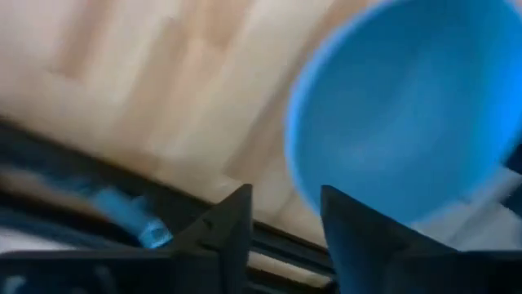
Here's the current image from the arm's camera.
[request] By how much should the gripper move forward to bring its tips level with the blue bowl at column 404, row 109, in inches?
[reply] About 5.4in
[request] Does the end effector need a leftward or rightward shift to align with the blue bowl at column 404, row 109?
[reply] Right
